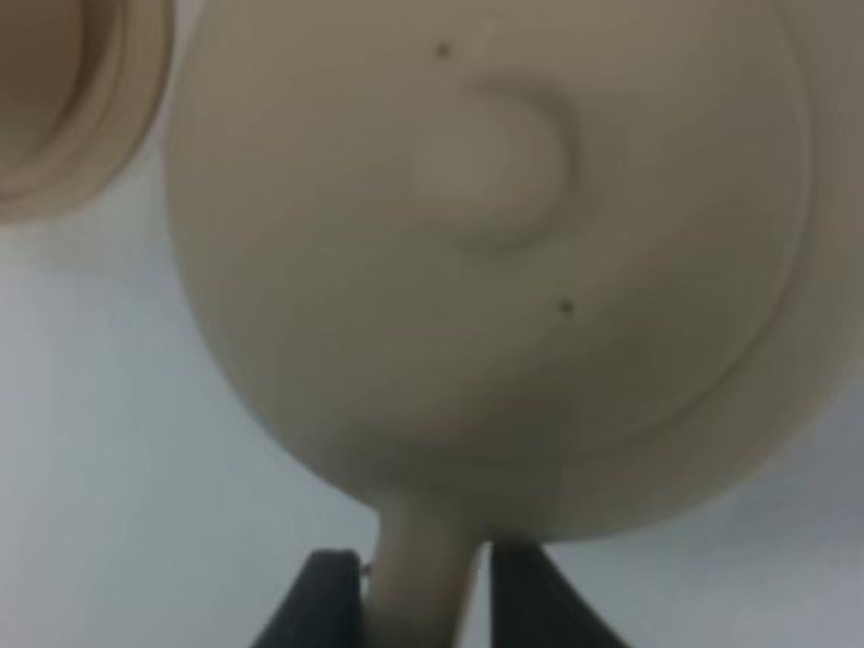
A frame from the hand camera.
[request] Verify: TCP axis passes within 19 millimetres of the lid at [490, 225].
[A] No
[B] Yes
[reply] A
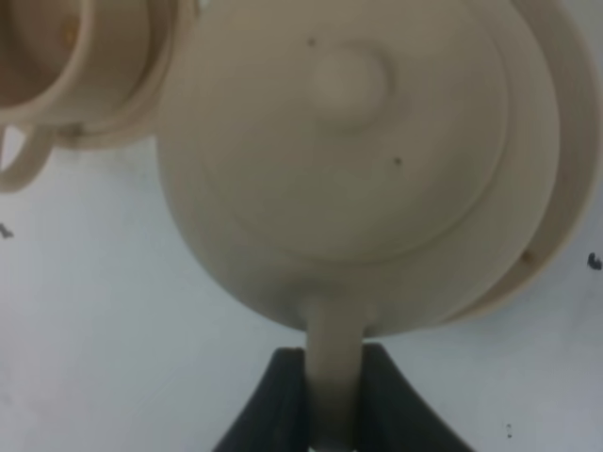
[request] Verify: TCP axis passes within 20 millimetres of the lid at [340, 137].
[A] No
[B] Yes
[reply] A
